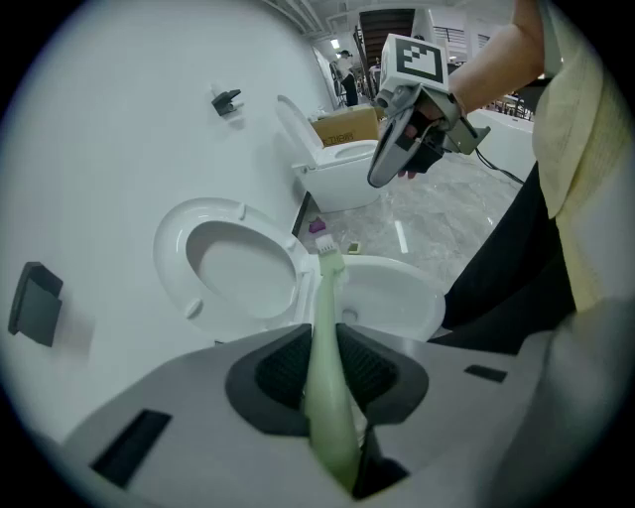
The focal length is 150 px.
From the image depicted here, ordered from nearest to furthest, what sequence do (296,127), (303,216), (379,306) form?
(379,306) → (296,127) → (303,216)

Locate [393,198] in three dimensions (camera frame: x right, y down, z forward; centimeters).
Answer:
(62.8, -46.1, 117.7)

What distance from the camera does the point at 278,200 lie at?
1.072 meters

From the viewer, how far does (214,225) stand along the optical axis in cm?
30.4

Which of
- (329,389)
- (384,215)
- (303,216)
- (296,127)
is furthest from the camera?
(303,216)

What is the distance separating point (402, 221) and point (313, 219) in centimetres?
74.9

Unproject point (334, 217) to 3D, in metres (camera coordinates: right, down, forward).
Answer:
(0.125, -0.300, 1.271)

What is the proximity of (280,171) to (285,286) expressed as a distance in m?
0.994

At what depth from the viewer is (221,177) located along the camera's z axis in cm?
64.1

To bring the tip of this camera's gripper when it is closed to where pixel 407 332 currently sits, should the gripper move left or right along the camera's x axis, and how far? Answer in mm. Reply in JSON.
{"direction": "right", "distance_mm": 276}

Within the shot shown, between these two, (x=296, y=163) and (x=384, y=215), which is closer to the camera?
(x=296, y=163)

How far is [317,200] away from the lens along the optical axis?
1.229 meters

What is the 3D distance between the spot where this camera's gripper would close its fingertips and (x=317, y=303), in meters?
0.029

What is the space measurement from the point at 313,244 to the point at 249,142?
85.5cm

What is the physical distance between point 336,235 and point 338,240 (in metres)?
0.054

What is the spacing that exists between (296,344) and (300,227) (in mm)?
1282

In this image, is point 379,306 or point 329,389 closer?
point 329,389

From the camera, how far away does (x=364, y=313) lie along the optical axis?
2.071 ft

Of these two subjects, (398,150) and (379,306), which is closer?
(398,150)

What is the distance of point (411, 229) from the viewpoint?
96.3 centimetres

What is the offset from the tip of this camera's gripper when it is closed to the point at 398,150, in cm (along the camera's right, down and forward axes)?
(8.1, -17.1, 3.1)

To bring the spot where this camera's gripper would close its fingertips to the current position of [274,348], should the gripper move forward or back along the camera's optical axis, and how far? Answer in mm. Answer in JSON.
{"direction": "back", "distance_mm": 40}

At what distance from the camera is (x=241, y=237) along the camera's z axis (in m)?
0.377

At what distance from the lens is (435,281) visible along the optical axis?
1.313 feet

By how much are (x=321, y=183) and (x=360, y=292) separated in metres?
0.842

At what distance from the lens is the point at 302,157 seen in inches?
35.90

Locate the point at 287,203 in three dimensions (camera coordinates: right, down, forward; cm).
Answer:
(-27.1, -39.9, 118.0)
